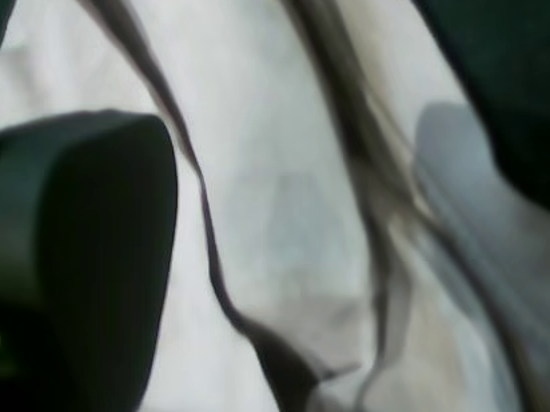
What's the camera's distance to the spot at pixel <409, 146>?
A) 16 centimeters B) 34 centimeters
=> A
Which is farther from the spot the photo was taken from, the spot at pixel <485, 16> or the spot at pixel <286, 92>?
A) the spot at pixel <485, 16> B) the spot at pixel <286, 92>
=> B
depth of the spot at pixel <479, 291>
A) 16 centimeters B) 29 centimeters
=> A
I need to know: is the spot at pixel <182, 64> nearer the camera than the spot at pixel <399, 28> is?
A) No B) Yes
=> A
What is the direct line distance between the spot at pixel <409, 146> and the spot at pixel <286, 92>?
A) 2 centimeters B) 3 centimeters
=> B
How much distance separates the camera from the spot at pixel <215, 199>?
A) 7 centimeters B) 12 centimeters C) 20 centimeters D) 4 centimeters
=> C
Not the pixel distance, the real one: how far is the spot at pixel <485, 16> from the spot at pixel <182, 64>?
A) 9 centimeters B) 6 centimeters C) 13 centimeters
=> A
